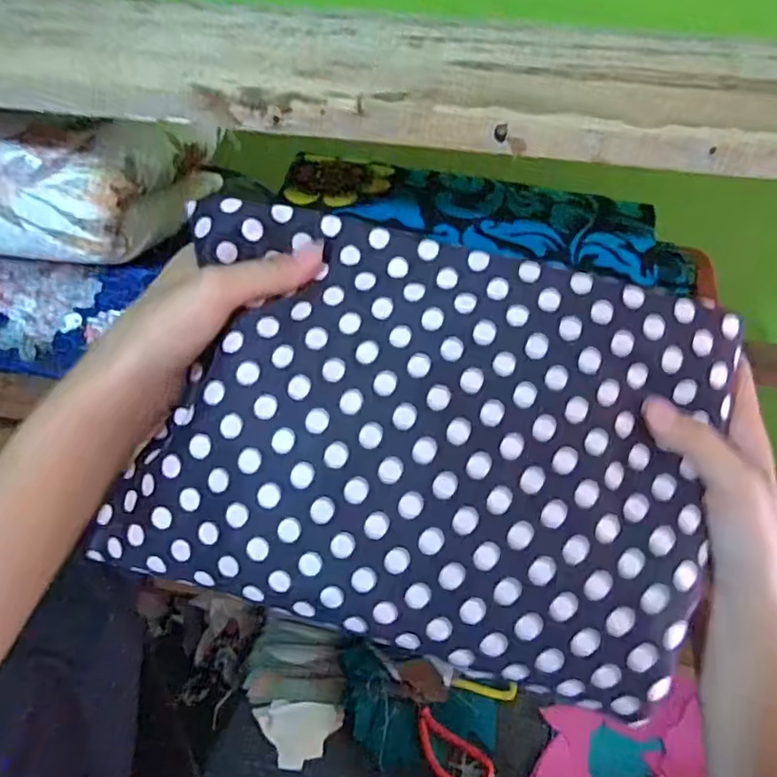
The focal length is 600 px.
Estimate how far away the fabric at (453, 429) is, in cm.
27.4
